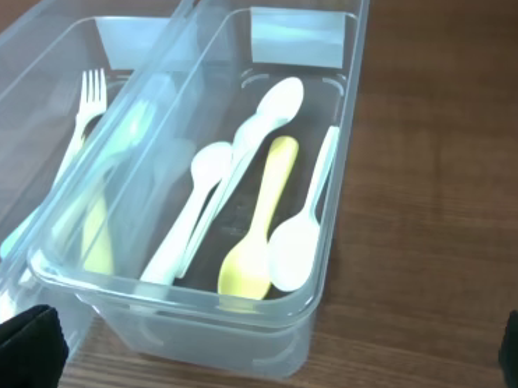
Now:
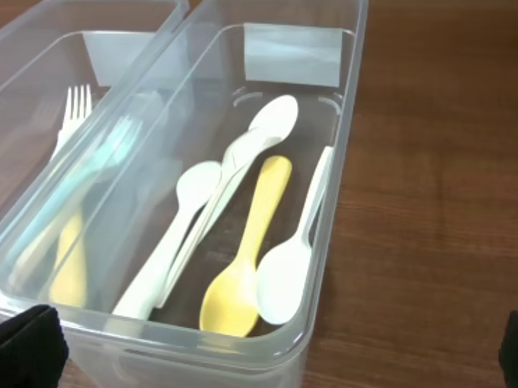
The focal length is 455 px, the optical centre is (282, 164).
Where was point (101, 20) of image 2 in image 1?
[113, 5]
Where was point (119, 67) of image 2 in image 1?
[131, 51]
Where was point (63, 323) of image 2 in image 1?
[104, 290]
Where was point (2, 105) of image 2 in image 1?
[23, 91]
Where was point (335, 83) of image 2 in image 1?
[339, 64]
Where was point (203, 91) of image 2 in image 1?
[212, 73]
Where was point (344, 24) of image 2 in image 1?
[347, 8]
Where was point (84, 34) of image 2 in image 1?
[97, 19]
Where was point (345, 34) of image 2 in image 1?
[348, 17]
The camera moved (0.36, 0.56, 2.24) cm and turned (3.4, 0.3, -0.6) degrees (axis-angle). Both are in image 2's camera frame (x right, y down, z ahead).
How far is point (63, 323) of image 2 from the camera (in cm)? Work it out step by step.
Match in image 1: (104, 290)
Lens distortion: small
Corrected for the turn = (104, 290) rotated by (-3.4, -0.3, 0.6) degrees = (96, 318)
Shift in x = 96 − 63 = 33 px
Pixels from centre = 96 − 282 = -186 px
Depth = (focal length × move right − pixels from centre × move ahead) ÷ shift = (455 × 0.36 − (-186) × 2.24) ÷ 33 = (163.8 − (-416.64)) ÷ 33 = 580.44 ÷ 33 = 17.6 cm
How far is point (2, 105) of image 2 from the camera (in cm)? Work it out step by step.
Match in image 1: (23, 91)
Lens distortion: small
Corrected for the turn = (23, 91) rotated by (-3.4, -0.3, 0.6) degrees = (23, 116)
Shift in x = 23 − 2 = 21 px
Pixels from centre = 23 − 282 = -259 px
Depth = (focal length × move right − pixels from centre × move ahead) ÷ shift = (455 × 0.36 − (-259) × 2.24) ÷ 21 = (163.8 − (-580.16)) ÷ 21 = 743.96 ÷ 21 = 35.4 cm
